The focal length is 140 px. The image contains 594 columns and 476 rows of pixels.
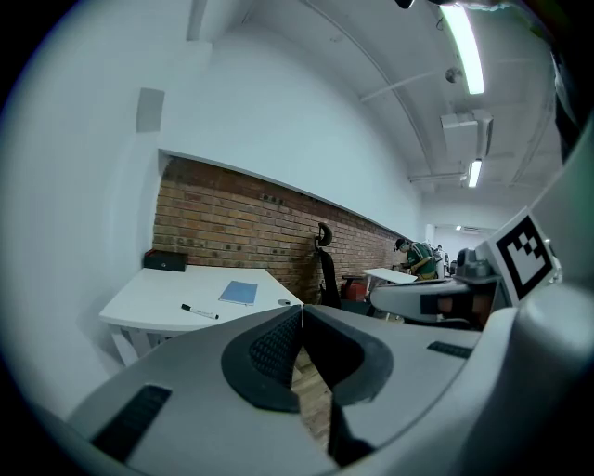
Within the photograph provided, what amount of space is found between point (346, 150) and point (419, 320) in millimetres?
1634

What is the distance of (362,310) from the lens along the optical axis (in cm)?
112.4

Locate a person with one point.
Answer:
(419, 259)

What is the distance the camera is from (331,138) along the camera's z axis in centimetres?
118.7

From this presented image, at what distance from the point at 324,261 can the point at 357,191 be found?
961 mm

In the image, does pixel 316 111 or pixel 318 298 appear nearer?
pixel 316 111

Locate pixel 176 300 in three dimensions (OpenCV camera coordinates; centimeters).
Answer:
(-47.0, 24.8, 41.1)

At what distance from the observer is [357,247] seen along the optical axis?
1.829 metres

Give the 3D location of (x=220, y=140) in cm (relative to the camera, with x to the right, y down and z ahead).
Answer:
(-47.2, -57.3, 68.3)

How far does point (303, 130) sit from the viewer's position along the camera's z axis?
99.7 cm

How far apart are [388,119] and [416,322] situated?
9.432 feet

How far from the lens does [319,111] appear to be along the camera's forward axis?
1069 mm

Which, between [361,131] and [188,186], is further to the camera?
[361,131]

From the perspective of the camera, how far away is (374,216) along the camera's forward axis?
1.760 metres

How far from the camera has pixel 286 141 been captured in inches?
36.60

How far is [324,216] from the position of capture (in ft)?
4.653

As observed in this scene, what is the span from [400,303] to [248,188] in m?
1.066
